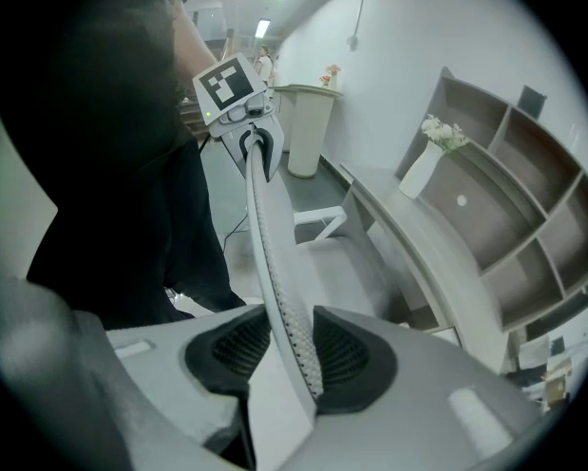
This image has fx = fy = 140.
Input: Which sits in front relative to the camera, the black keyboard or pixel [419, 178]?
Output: black keyboard not found
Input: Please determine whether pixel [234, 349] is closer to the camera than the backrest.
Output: yes
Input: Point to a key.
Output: no key in view
